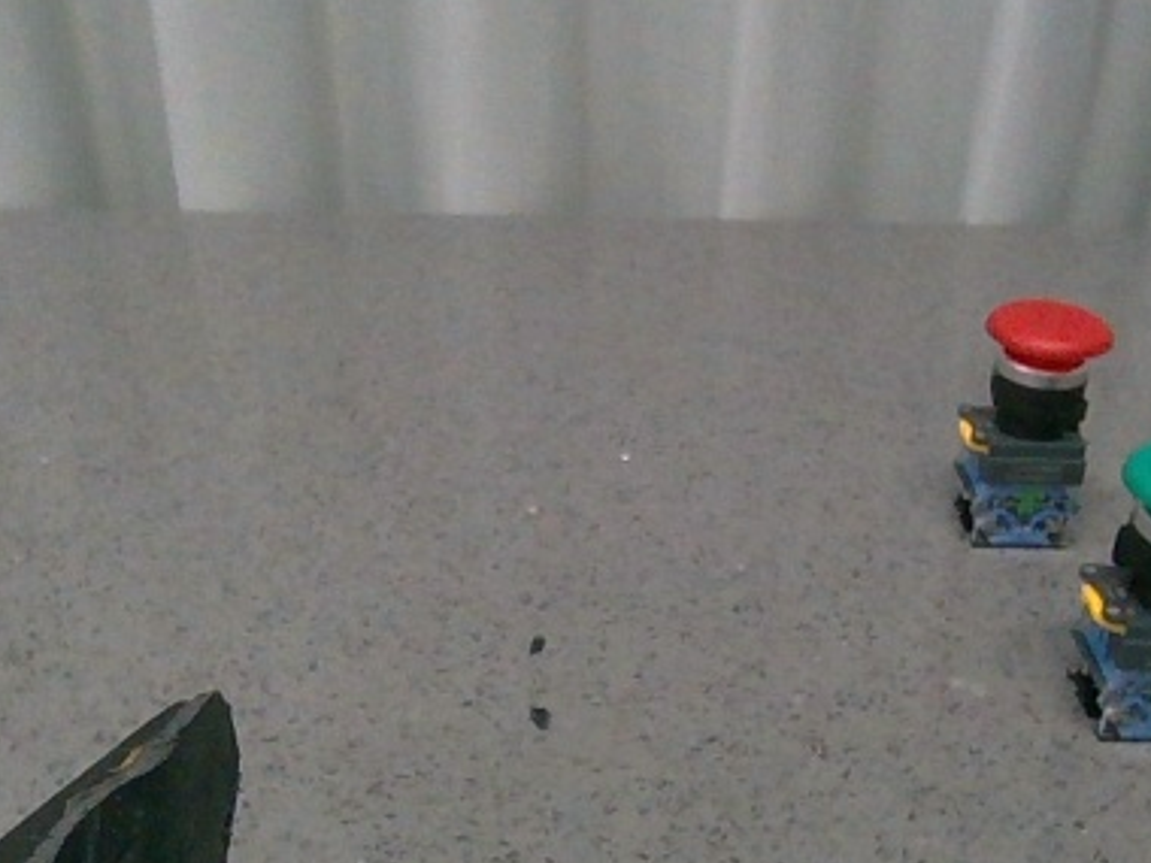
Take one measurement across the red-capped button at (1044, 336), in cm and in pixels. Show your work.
Physical span: about 3.5 cm
Endpoints: (995, 336), (1113, 336)
Span in pixels = 1113 - 995 = 118 px
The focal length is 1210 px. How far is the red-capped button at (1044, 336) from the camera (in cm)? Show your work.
Depth = focal length * physical span / span in pixels = 1210 * 3.5 / 118 = 35.9 cm
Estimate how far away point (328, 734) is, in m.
0.320
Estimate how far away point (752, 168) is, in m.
0.682
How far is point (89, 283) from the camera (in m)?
0.608
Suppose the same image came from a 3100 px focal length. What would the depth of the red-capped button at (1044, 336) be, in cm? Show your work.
Depth = focal length * physical span / span in pixels = 3100 * 3.5 / 118 = 91.9 cm
